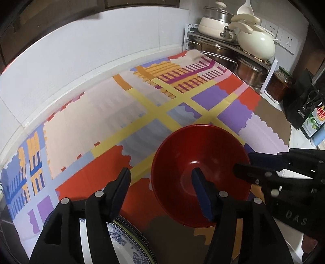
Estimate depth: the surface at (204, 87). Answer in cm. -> 33.4 centimetres.
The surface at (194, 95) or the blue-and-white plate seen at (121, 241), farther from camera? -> The surface at (194, 95).
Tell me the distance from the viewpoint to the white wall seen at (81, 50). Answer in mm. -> 228 millimetres.
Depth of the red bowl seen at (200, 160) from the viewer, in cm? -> 17.5 centimetres.
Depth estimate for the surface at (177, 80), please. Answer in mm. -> 347 millimetres.
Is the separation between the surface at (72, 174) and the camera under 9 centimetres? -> No.
